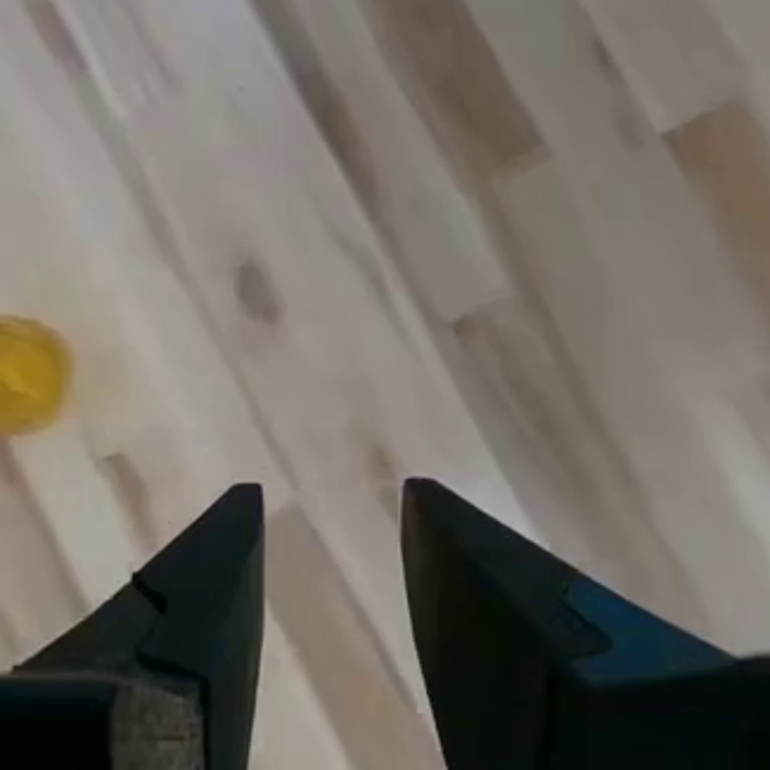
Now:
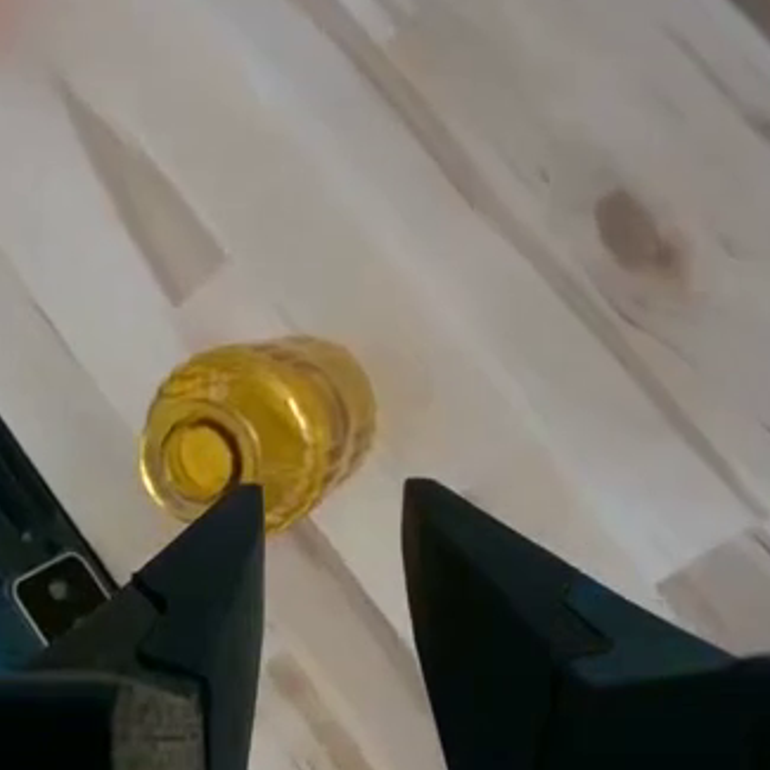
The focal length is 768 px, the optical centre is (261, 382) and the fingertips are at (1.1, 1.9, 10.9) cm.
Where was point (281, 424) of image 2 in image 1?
out of view
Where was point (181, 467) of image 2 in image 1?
out of view
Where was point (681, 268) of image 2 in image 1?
[278, 321]
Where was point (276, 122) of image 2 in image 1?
[39, 158]
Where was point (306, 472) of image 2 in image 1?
out of view
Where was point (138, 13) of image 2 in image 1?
out of view
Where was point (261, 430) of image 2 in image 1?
out of view
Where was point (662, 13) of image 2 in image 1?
[294, 151]
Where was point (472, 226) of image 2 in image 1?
[156, 262]
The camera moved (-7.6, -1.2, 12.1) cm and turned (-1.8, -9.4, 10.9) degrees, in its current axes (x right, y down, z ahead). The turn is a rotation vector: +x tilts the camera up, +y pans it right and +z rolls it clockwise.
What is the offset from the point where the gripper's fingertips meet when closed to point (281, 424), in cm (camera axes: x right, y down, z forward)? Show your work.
Match in image 1: out of view, so can't triangulate
Estimated depth ≈ 22.0 cm
Right of the camera = (x − centre x) × depth / focal length = (281 − 261) × 22.0 / 768 = 0.6 cm
Down from the camera = (y − centre y) × depth / focal length = (424 − 382) × 22.0 / 768 = 1.2 cm
Offset = (right, down, depth) − fingertips = (0.6, 1.2, 22.0) − (1.1, 1.9, 10.9) = (-0.5, -0.7, 11.1) cm
Between the fingers? no
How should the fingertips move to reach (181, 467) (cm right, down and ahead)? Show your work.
Match in image 1: out of view, so can't triangulate
Estimated depth ≈ 21.4 cm
Right of the camera = (x − centre x) × depth / focal length = (181 − 261) × 21.4 / 768 = -2.2 cm
Down from the camera = (y − centre y) × depth / focal length = (467 − 382) × 21.4 / 768 = 2.4 cm
Offset = (right, down, depth) − fingertips = (-2.2, 2.4, 21.4) − (1.1, 1.9, 10.9) = (-3.3, 0.5, 10.5) cm
Between the fingers? no
